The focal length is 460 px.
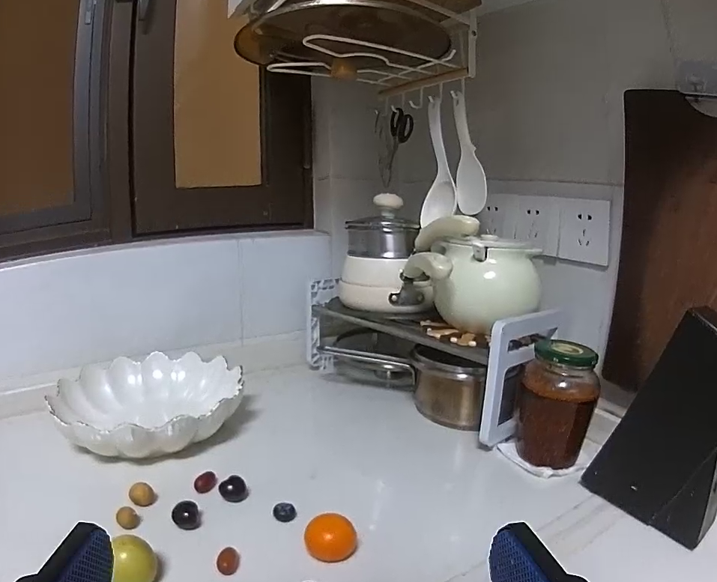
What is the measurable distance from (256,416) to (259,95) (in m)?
0.623

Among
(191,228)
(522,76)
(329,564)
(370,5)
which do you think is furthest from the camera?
(191,228)

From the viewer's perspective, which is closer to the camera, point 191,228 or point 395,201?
point 395,201

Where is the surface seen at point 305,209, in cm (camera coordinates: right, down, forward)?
(-10.4, -16.8, 92.7)

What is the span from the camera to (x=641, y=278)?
51.1 cm

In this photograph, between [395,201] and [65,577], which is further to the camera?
[395,201]

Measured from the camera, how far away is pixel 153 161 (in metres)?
0.749

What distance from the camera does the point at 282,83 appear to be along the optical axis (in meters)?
0.860

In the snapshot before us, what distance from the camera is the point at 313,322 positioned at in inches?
32.17

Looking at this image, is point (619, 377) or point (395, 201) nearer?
point (619, 377)

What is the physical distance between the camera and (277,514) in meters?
0.401

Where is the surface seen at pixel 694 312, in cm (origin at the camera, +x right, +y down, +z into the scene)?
(33.8, 0.0, 37.4)

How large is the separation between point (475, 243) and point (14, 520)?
25.09 inches

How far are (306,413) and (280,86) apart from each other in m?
0.633

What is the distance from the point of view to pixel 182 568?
0.321 meters

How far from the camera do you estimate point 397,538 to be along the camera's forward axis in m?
0.383

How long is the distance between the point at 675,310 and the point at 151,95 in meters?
0.869

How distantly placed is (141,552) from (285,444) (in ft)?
0.923

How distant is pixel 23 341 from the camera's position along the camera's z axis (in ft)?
1.981

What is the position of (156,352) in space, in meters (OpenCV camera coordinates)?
(-0.331, 0.093, 0.702)

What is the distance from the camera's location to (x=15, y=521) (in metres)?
0.338

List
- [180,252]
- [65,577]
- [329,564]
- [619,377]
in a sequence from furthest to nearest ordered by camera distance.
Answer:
[180,252], [619,377], [329,564], [65,577]

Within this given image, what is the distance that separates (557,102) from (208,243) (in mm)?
608
